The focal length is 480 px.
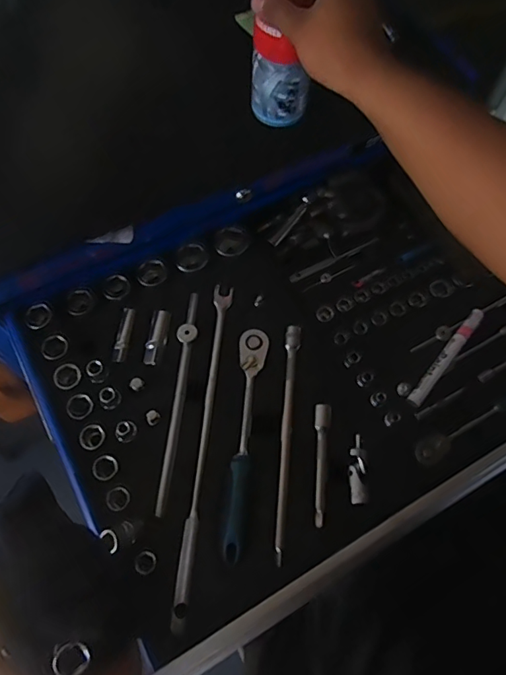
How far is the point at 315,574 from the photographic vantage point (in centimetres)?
43.0

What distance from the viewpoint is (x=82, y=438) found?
47.4 cm

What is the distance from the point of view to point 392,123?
0.388 meters

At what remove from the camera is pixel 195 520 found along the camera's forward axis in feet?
1.516

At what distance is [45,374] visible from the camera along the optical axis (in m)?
0.497

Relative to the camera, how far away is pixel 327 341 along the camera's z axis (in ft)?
1.759

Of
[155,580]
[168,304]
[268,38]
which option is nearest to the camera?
[155,580]

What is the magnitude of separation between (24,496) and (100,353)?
0.719ft

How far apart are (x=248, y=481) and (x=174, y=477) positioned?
0.242ft

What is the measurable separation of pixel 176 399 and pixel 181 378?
0.024m

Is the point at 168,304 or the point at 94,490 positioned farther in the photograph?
the point at 168,304

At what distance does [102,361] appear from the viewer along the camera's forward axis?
1.695 ft

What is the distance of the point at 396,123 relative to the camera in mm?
385

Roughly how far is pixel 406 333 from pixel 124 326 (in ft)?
1.045

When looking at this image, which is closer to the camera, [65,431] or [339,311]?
[65,431]

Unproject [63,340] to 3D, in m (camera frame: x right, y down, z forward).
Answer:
(-0.205, 0.003, 0.521)

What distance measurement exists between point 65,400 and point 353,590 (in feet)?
1.116

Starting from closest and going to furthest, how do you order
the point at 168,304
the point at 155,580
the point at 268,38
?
the point at 155,580 < the point at 268,38 < the point at 168,304

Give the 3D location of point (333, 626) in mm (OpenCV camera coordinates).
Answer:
(76, 275, 458)

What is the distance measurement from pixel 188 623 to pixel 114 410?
0.209 meters

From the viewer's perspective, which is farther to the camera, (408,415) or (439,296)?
(439,296)

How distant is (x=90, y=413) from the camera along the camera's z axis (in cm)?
49.0

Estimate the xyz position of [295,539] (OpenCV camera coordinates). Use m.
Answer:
(0.041, 0.193, 0.459)
